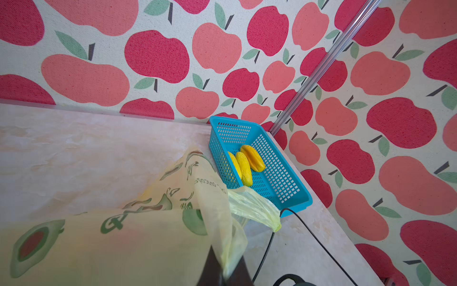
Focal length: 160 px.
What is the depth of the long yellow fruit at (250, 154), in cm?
58.0
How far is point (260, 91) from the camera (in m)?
0.749
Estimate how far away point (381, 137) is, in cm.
59.8
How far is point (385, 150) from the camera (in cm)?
58.7
